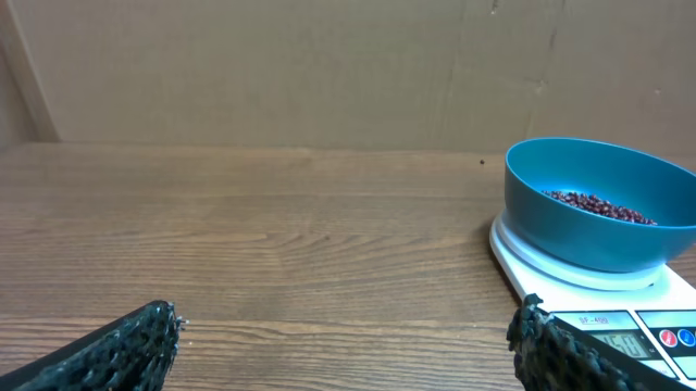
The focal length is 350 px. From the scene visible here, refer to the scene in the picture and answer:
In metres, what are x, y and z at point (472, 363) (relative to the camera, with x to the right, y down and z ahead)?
(0.094, 0.128, 0.269)

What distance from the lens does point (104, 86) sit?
577 millimetres

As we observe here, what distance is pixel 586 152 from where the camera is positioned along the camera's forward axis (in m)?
0.39

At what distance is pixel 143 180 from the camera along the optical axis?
0.51 m

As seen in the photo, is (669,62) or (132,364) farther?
(669,62)

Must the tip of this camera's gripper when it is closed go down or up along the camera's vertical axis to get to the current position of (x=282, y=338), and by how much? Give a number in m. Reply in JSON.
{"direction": "down", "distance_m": 0.082}

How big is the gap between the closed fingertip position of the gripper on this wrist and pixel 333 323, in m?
0.22

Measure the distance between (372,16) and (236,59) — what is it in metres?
0.22

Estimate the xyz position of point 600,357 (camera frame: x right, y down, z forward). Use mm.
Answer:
(48, 31, 66)

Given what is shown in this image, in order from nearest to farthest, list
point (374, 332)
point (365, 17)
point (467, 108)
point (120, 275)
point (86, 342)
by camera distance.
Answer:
point (86, 342)
point (374, 332)
point (120, 275)
point (365, 17)
point (467, 108)

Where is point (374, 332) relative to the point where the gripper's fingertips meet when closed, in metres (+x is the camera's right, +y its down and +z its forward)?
(0.022, 0.079, 0.197)

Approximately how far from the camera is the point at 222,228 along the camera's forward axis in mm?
414

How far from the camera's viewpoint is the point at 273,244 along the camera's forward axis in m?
0.39

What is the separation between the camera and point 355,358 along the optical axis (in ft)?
0.89

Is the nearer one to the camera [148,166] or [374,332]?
[374,332]

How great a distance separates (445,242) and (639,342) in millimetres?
184

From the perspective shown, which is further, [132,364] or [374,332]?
[374,332]

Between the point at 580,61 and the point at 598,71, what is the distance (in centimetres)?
3.8

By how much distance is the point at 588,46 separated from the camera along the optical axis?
54.0 centimetres

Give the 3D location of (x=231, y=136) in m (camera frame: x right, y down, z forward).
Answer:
(-0.208, -0.106, 0.618)

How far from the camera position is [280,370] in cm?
26.2

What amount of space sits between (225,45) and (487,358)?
54.1 centimetres

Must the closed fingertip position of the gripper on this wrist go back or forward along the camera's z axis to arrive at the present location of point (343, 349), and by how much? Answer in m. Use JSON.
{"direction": "forward", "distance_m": 0.183}

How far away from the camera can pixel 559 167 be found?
1.309 ft

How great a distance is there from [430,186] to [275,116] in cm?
28.5

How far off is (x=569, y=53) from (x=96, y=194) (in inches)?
28.57

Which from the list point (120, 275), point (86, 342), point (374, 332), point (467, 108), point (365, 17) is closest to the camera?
point (86, 342)
